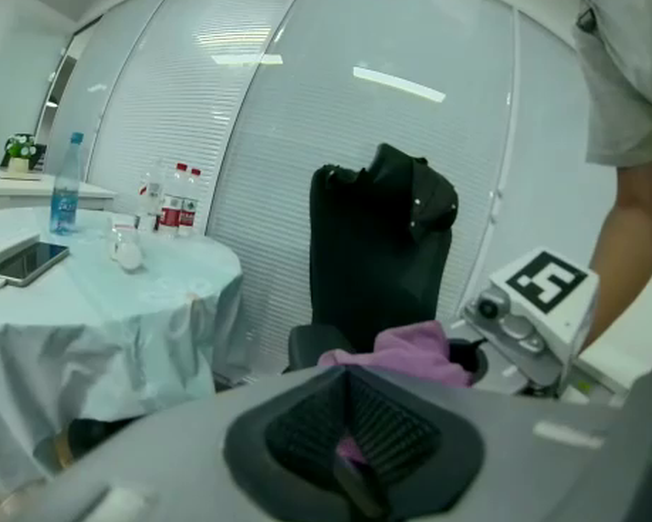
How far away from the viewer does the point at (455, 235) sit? 75.9 centimetres
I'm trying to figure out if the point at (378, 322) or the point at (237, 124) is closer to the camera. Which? the point at (378, 322)
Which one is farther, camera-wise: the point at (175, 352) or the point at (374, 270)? the point at (374, 270)
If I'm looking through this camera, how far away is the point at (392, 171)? 51.7 centimetres
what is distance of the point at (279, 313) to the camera 88.2 centimetres
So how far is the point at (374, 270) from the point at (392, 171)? 26.6 centimetres
